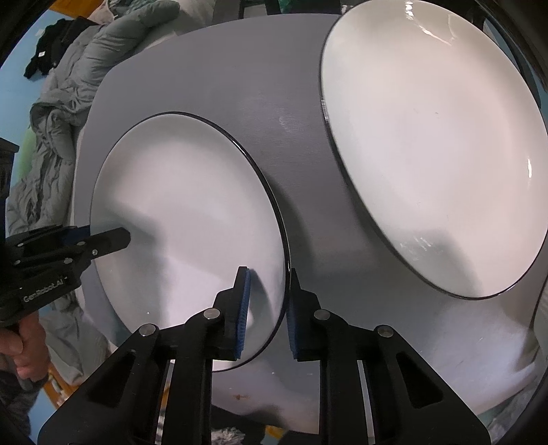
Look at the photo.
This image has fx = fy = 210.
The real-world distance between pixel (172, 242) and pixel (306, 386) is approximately fifteen centimetres.
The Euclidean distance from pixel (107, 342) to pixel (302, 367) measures twenty-seven centimetres.
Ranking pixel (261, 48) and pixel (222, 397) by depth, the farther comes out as pixel (222, 397).
